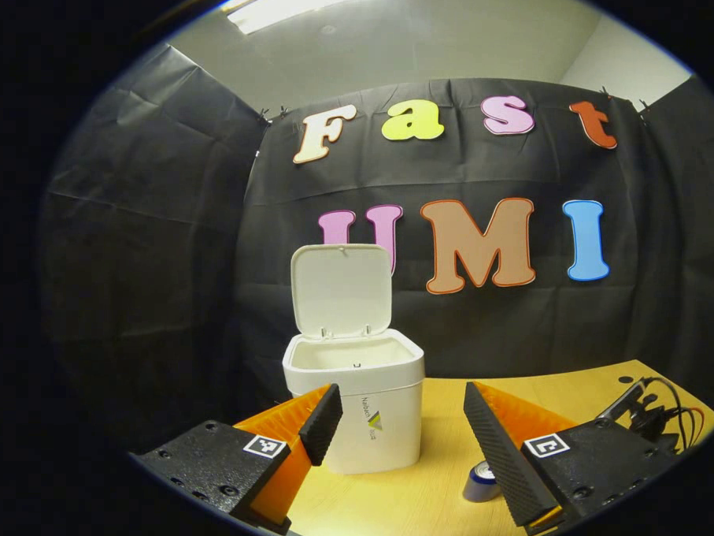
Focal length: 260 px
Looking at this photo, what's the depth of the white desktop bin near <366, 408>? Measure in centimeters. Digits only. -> 27
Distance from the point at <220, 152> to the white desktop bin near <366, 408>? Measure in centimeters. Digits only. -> 110
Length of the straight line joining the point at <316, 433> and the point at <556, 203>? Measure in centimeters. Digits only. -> 78
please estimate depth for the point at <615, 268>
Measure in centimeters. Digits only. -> 42
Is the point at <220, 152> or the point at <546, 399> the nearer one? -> point at <546, 399>
